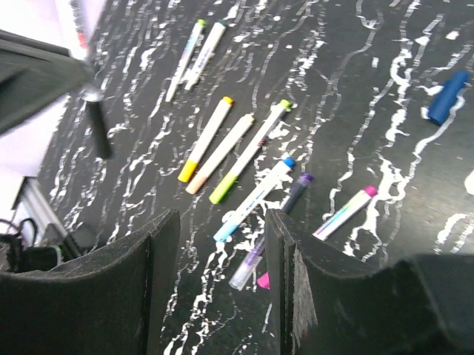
| loose blue cap in view | yes |
